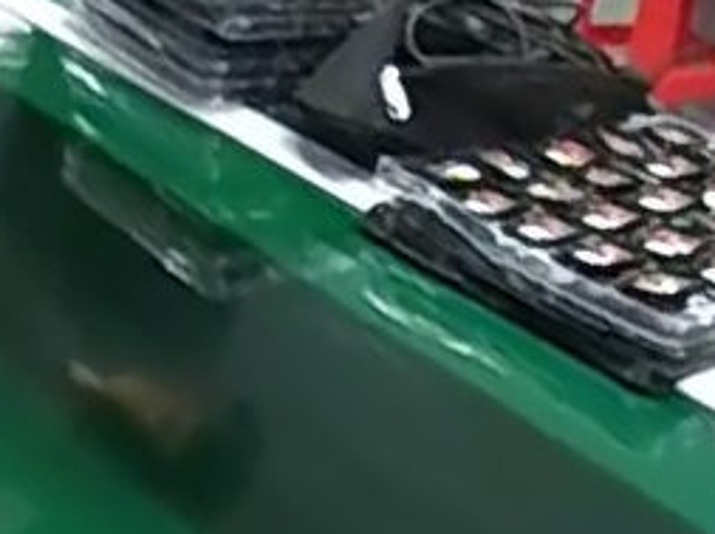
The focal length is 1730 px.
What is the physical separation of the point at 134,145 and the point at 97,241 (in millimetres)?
672

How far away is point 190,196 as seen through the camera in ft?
4.366

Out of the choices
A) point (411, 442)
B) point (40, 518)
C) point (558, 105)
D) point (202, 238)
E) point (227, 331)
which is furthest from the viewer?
point (411, 442)

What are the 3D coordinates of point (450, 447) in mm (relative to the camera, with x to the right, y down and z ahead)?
(132, 257, 2440)

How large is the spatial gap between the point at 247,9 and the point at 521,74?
0.686 ft

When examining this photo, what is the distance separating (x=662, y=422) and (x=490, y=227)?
15.9cm

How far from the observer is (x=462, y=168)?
1.094 metres

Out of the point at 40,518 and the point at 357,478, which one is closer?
the point at 40,518

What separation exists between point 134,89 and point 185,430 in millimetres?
795

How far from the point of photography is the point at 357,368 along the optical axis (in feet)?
8.150

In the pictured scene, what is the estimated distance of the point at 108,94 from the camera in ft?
4.539

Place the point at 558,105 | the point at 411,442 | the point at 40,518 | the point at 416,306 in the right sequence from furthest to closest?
the point at 411,442
the point at 558,105
the point at 416,306
the point at 40,518

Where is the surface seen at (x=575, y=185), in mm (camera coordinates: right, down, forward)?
(139, -52, 1109)

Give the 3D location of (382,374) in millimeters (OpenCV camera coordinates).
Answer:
(37, 155, 2478)

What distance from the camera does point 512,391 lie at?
1.030 m

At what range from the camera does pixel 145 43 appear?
132.9 centimetres

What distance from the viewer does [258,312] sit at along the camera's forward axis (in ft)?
6.605

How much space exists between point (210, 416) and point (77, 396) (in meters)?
0.157

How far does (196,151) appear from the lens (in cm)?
128.8

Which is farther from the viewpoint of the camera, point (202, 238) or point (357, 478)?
point (357, 478)

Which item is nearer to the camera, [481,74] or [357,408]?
[481,74]

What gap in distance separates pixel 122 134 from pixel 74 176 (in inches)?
4.80

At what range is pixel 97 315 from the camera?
2.039 m
